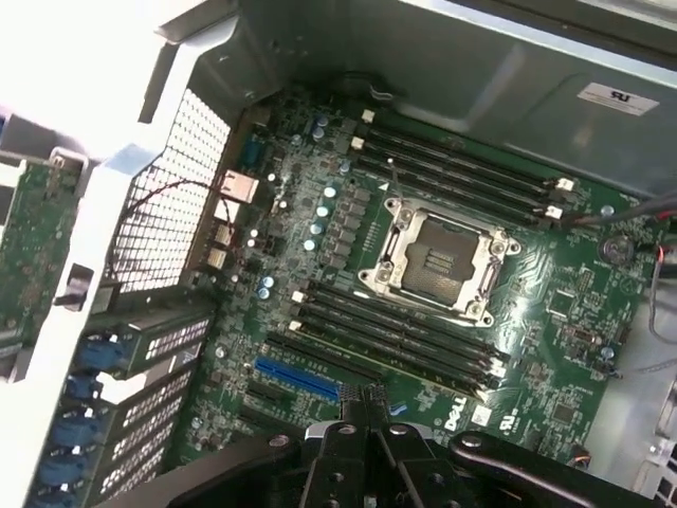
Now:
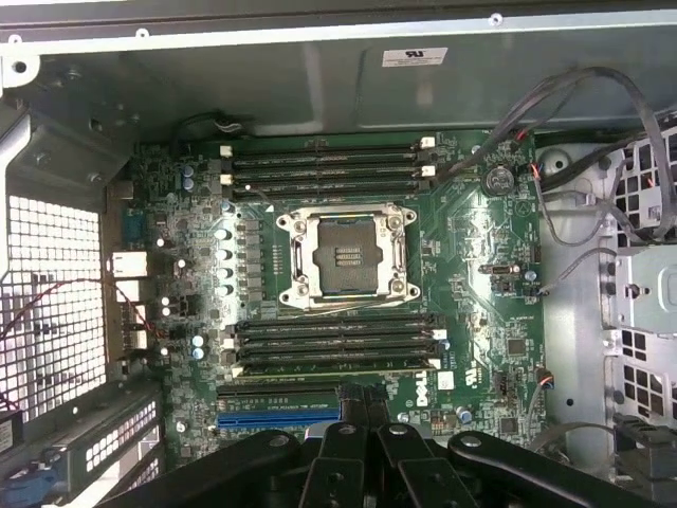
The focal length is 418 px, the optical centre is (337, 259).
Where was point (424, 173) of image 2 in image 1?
[549, 212]
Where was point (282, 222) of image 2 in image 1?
[390, 204]
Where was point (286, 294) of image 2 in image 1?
[365, 273]
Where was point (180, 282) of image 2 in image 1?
[272, 220]
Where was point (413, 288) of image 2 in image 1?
[488, 317]
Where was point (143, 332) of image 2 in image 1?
[223, 253]
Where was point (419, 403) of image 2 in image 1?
[447, 426]
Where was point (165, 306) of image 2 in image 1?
[252, 238]
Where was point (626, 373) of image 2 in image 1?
[662, 486]
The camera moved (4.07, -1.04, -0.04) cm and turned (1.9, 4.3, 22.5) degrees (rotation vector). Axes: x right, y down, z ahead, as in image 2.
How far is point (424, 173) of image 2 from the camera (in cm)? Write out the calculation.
Same point in image 1: (549, 212)
Lens distortion: small
Without the rotation = (549, 212) rotated by (-1.9, -4.3, -22.5) degrees = (481, 158)
Parallax in x = 481 - 424 = 57 px
Pixels from centre = 481 - 337 = 144 px
Depth = (focal length * move right - pixels from centre * move ahead) / parallax = (418 * 4.07 - 144 * (-0.04)) / 57 = (1701.26 - (-5.76)) / 57 = 1707.02 / 57 = 29.9 cm
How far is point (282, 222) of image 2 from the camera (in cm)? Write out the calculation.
Same point in image 1: (390, 204)
Lens distortion: small
Without the rotation = (390, 204) rotated by (-1.9, -4.3, -22.5) degrees = (337, 208)
Parallax in x = 337 - 282 = 55 px
Pixels from centre = 337 - 337 = 0 px
Depth = (focal length * move right - pixels from centre * move ahead) / parallax = (418 * 4.07 - 0 * (-0.04)) / 55 = (1701.26 - 0) / 55 = 1701.26 / 55 = 30.9 cm
